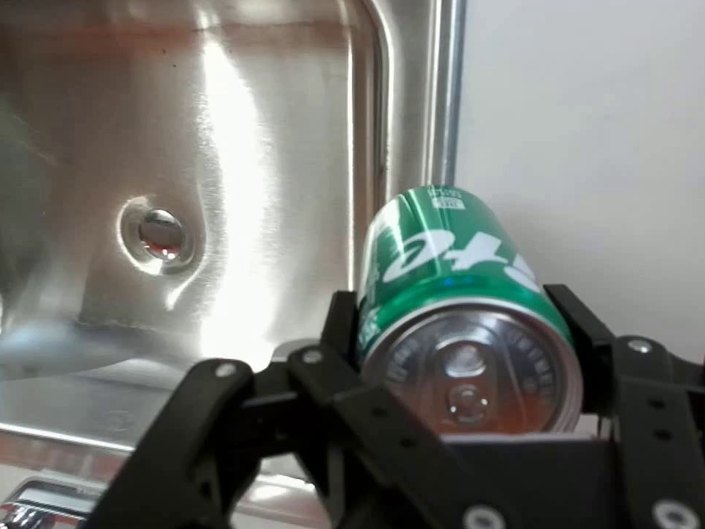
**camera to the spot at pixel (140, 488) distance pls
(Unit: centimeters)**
8.5 centimeters.

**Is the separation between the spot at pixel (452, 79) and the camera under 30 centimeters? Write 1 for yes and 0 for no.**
1

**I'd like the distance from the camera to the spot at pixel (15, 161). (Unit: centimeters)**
43.3 centimeters.

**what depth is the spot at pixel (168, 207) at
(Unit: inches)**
16.7 inches.

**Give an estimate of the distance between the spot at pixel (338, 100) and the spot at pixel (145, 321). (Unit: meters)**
0.261 meters.

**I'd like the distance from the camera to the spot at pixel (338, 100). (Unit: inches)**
13.8 inches.

